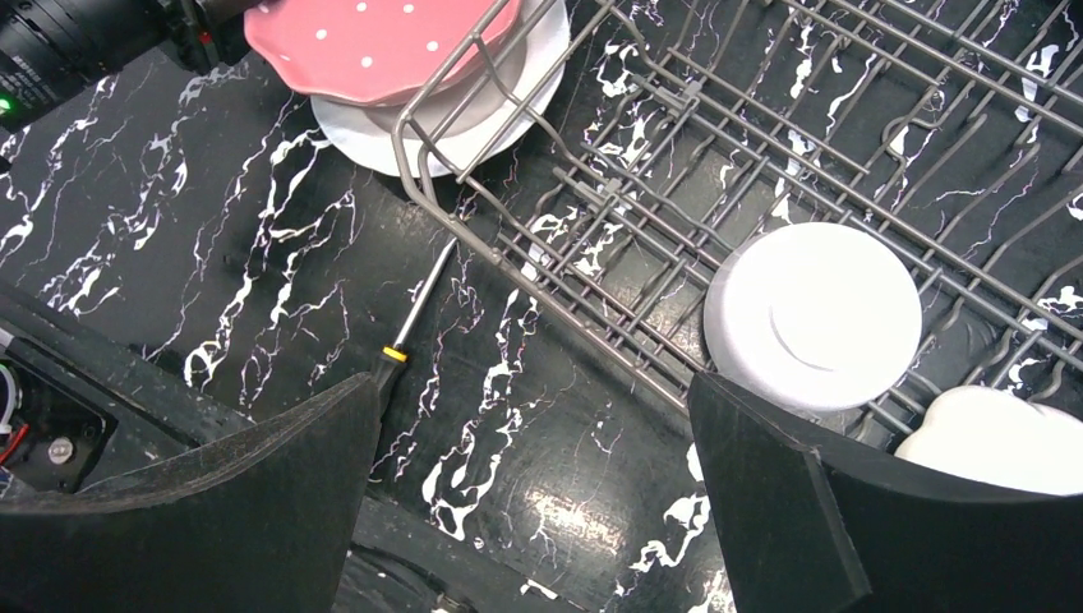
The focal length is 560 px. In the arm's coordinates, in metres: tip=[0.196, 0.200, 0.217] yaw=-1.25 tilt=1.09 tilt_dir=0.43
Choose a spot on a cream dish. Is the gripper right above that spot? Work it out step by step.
Cream dish: at (998, 441)
Going straight down, the gripper lands at: (602, 406)
Gap right in the picture ≈ 0.193 m
Gap up in the picture ≈ -0.022 m
Picture right, in the arm's axes = (cos(yaw), sin(yaw)) = (cos(-1.25), sin(-1.25)) = (0.315, -0.949)
Picture up, in the arm's axes = (-sin(yaw), cos(yaw)) = (0.949, 0.315)
Move = gap right × picture right + gap up × picture up = 0.193 × (0.315, -0.949) + (-0.022) × (0.949, 0.315) = (0.040, -0.190) m
Target = tip + move = (0.196, 0.200) + (0.040, -0.190) = (0.236, 0.010) m
Distance to move = √(0.040² + (-0.190)²) = 0.194 m
Lined up (within 0.02 m)? 0.194 ≥ 0.02, so no
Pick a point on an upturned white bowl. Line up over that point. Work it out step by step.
Upturned white bowl: at (810, 313)
Going straight down, the gripper lands at: (602, 406)
Gap right in the picture ≈ 0.109 m
Gap up in the picture ≈ 0.041 m
Picture right, in the arm's axes = (cos(yaw), sin(yaw)) = (cos(-1.25), sin(-1.25)) = (0.315, -0.949)
Picture up, in the arm's axes = (-sin(yaw), cos(yaw)) = (0.949, 0.315)
Move = gap right × picture right + gap up × picture up = 0.109 × (0.315, -0.949) + 0.041 × (0.949, 0.315) = (0.073, -0.091) m
Target = tip + move = (0.196, 0.200) + (0.073, -0.091) = (0.269, 0.109) m
Distance to move = √(0.073² + (-0.091)²) = 0.117 m
Already lined up (within 0.02 m)? 0.117 ≥ 0.02, so no
